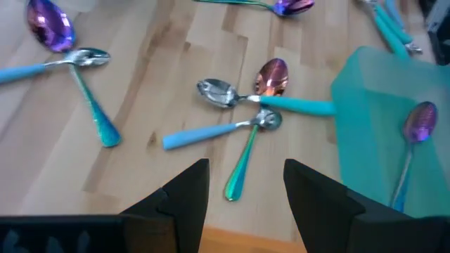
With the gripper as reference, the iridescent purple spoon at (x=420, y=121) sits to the right.
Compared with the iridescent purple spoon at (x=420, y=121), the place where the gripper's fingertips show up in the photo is lower.
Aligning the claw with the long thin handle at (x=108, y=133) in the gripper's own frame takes 13.8 cm to the left and 3.4 cm down.
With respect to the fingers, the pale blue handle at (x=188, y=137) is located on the left.
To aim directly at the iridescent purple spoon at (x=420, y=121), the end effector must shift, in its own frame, down.
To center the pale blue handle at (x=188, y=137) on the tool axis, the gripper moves 5.4 cm to the left and 4.1 cm down.
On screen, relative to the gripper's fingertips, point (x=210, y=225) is lower.
